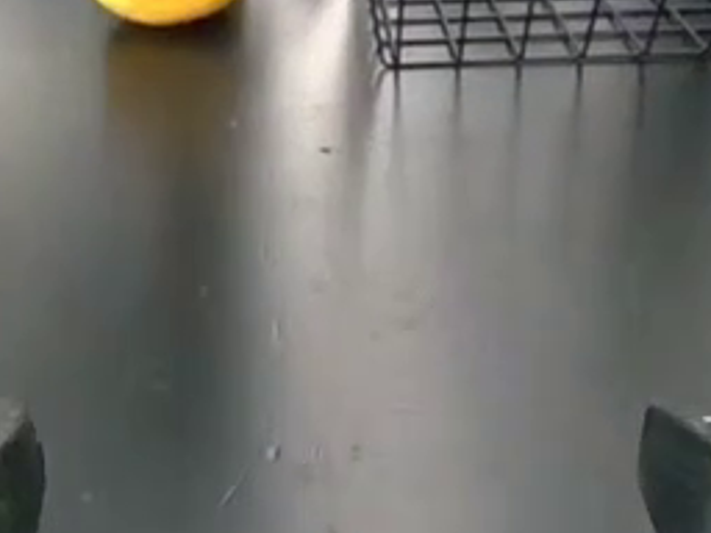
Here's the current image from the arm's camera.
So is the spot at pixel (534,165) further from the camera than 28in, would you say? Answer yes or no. No.
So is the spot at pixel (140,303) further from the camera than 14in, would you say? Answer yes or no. No.
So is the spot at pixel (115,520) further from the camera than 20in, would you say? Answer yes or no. No.
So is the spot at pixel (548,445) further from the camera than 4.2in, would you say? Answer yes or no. Yes.
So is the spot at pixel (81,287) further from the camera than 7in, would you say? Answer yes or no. Yes.
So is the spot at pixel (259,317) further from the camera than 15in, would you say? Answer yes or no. No.
